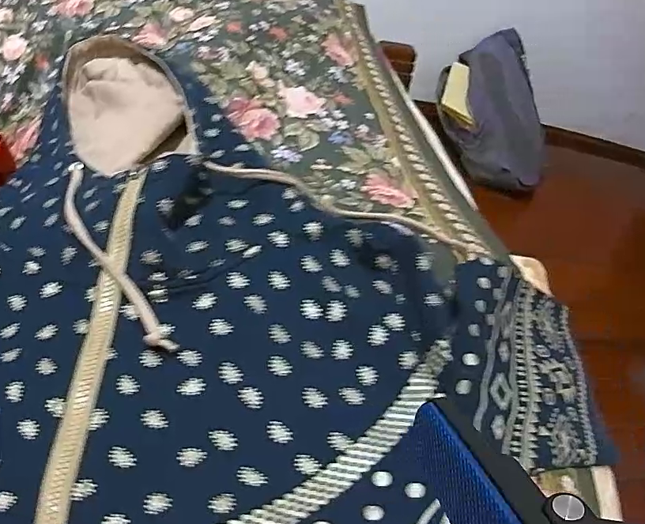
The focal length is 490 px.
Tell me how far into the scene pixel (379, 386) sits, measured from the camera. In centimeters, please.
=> ~26.8 centimeters
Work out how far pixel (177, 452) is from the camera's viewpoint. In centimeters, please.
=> ~21.3 centimeters
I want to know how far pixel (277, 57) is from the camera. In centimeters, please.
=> ~55.4 centimeters
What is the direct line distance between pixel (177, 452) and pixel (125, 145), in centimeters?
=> ~24.1 centimeters
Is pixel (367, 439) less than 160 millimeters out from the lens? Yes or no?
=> no
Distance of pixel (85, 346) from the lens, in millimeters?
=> ~242 millimeters
